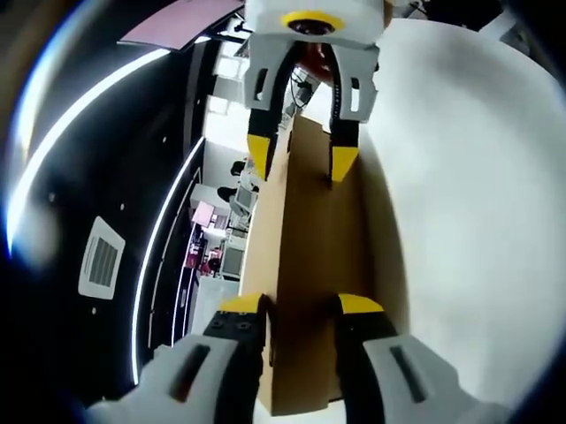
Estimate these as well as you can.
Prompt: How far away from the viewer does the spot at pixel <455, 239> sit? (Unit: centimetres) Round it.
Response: 9 cm

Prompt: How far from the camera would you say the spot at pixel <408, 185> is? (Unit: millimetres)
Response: 149 mm

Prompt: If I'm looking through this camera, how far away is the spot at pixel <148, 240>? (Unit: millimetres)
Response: 3260 mm

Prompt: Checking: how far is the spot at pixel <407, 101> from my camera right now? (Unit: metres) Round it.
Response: 0.16 m

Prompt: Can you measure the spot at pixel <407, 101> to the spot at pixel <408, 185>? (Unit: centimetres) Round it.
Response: 11 cm

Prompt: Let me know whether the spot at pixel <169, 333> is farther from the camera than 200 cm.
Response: yep

